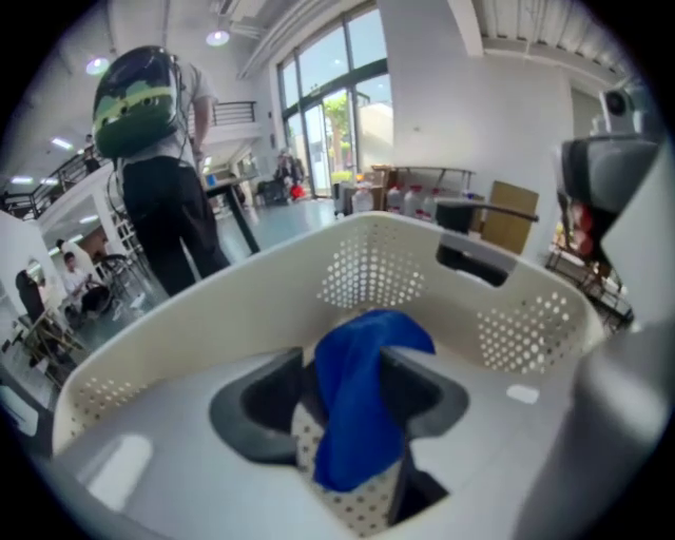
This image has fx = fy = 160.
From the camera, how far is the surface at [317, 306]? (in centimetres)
Around 17.1 centimetres

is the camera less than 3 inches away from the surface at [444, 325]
No

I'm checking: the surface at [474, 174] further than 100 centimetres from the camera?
Yes

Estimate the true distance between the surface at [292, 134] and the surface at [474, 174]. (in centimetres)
Around 429.6 centimetres

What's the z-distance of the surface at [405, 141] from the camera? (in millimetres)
Around 1798 millimetres

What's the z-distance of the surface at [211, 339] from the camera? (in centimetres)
Around 9.8 centimetres

